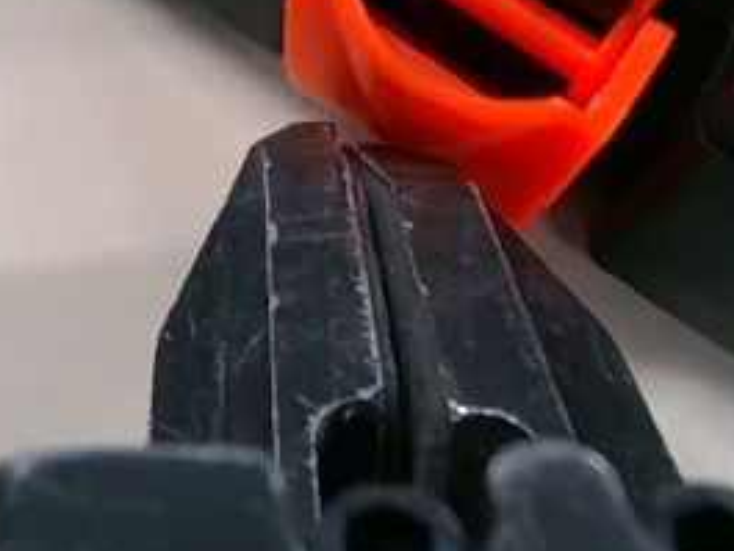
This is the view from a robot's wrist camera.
Distance of the spot at 101,20 from the lens?
=> 111 mm from the camera.
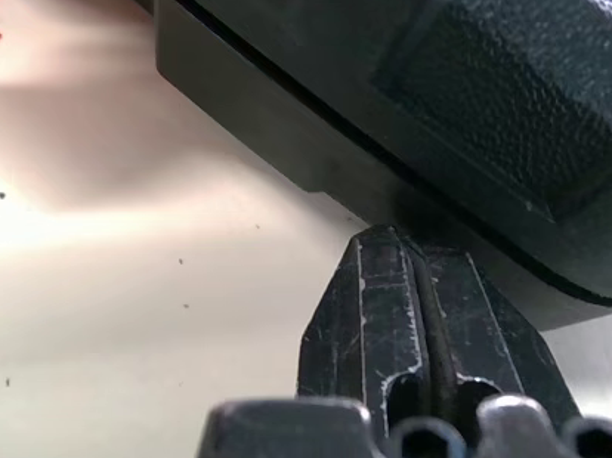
Distance of the spot at 6,220 from the lens?
=> 105 mm from the camera.
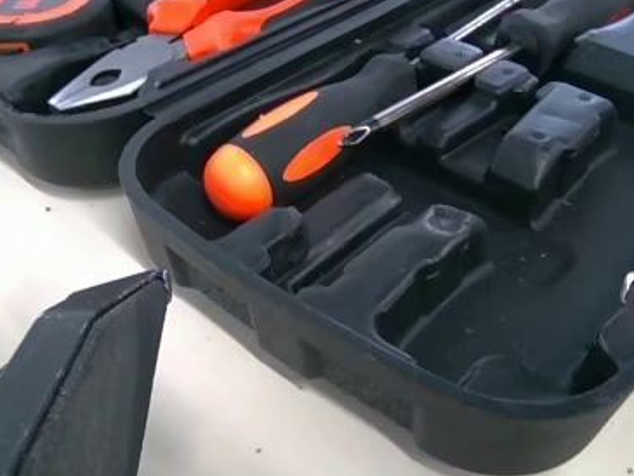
Distance of the spot at 84,257 from the lens?
=> 202 mm from the camera.
